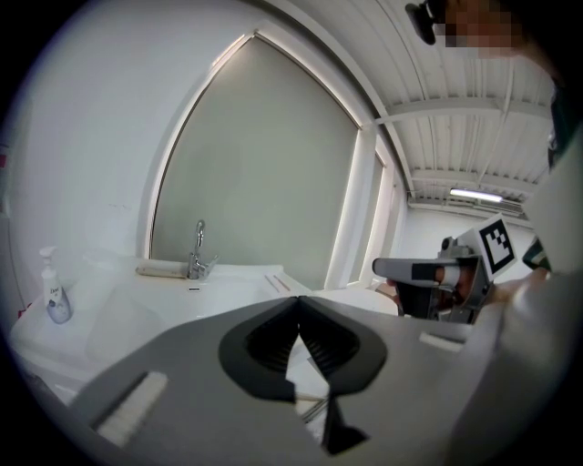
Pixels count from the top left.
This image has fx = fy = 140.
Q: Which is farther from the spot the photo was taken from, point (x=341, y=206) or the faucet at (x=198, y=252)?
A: point (x=341, y=206)
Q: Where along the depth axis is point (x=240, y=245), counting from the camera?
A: 80.3cm
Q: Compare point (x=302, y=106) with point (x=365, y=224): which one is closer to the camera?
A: point (x=302, y=106)
